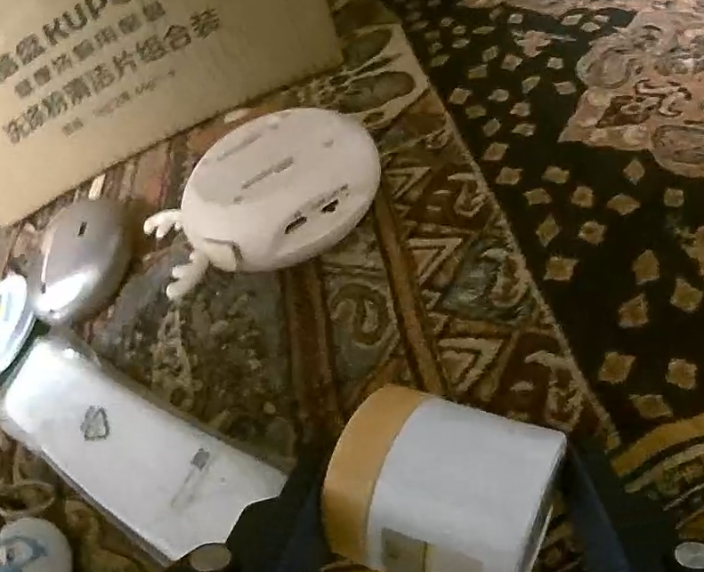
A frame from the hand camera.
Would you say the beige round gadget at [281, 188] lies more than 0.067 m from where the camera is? Yes.
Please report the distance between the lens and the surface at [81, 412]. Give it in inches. 6.6 in.
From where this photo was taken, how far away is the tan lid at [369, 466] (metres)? 0.098 m.
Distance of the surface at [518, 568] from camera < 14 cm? Yes.
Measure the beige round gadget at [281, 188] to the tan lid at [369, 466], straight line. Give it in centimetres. 9.5 cm.
